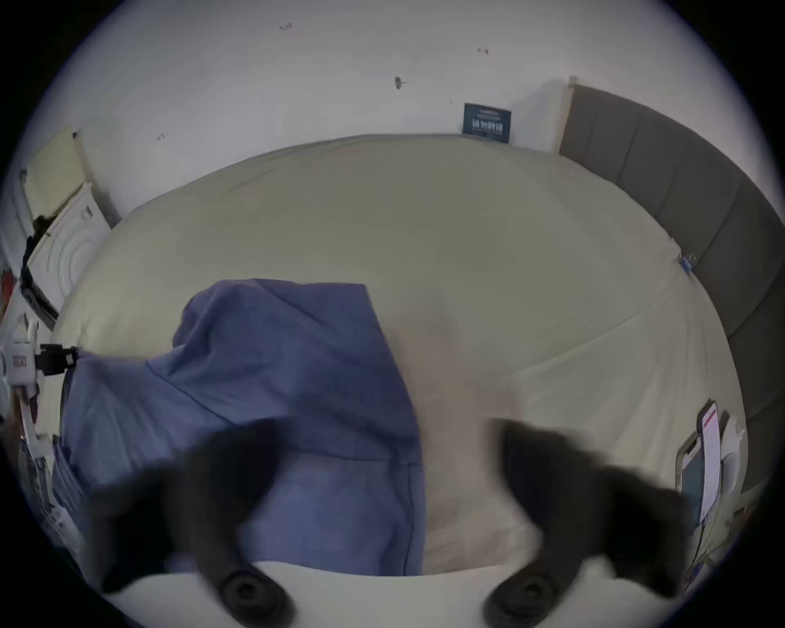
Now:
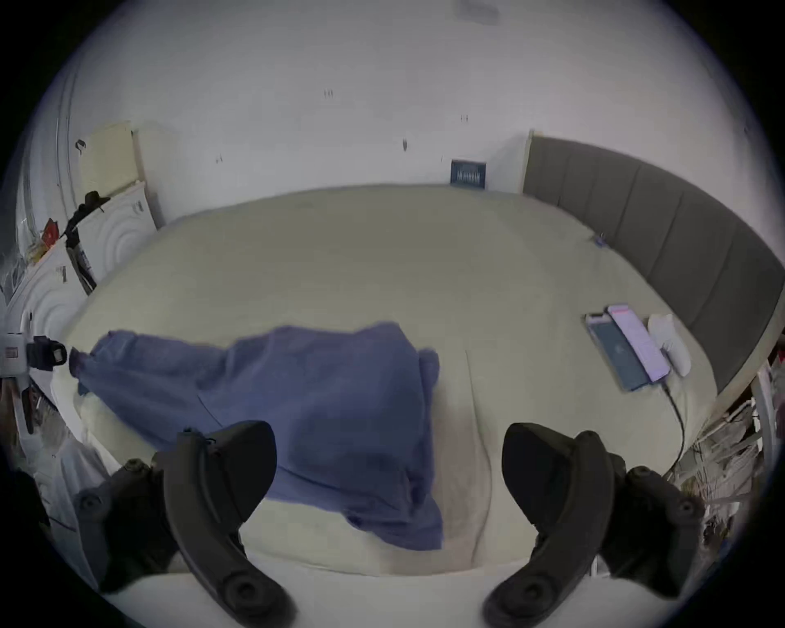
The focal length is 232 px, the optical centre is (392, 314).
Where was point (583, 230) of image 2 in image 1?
[664, 240]
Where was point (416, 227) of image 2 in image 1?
[426, 230]
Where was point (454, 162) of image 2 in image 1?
[468, 106]
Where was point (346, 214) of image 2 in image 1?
[296, 199]
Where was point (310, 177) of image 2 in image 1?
[270, 137]
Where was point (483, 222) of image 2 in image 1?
[544, 216]
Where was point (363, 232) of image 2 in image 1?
[313, 254]
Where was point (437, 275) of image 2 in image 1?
[486, 438]
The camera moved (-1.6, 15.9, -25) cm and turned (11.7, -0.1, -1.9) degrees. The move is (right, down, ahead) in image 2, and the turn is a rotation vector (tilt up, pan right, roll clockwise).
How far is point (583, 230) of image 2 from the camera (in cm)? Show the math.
In image 1: (664, 240)
Lens distortion: too large to triangulate
Depth by eye: about 48.6 cm
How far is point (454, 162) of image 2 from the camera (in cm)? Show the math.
In image 1: (468, 106)
Lens distortion: too large to triangulate
Depth by eye: about 91.8 cm
